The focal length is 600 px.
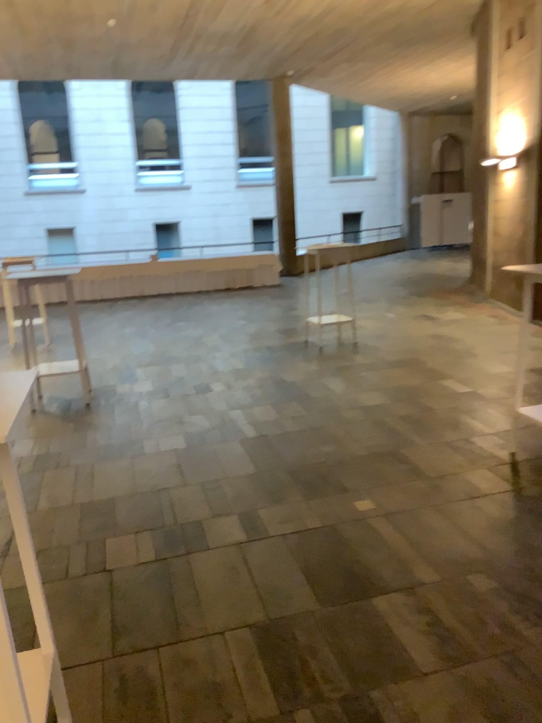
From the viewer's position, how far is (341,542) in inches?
113

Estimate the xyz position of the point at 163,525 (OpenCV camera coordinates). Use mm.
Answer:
(-553, 895, 3119)

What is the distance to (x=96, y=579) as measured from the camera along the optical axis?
8.71 feet

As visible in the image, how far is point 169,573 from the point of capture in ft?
8.81

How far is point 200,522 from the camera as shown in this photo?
3.13 meters

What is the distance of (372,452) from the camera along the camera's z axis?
390 centimetres

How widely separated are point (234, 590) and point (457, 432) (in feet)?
7.18

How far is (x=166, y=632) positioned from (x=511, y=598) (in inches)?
54.1

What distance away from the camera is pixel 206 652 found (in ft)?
7.21

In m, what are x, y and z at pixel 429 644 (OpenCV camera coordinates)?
(0.58, 1.06, 2.18)

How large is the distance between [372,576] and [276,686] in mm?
730

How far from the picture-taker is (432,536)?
2.88m

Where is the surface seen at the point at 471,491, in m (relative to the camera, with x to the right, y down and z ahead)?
(1.11, 0.76, 3.29)

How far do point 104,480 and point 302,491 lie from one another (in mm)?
1229

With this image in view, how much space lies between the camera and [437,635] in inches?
87.3

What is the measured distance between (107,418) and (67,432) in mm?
354

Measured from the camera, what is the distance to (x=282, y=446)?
406cm
